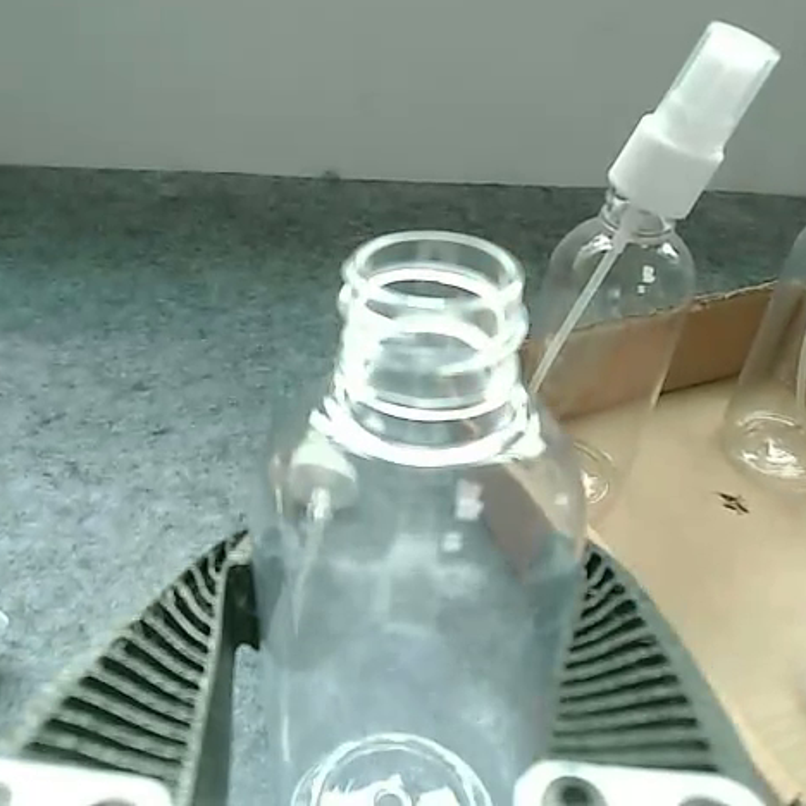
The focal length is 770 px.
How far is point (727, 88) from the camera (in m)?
0.180
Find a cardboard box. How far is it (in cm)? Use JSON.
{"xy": [779, 586], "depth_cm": 24.5}
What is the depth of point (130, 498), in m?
0.264
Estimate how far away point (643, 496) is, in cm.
27.2
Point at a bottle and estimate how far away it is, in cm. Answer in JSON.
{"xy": [615, 290], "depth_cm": 21.7}
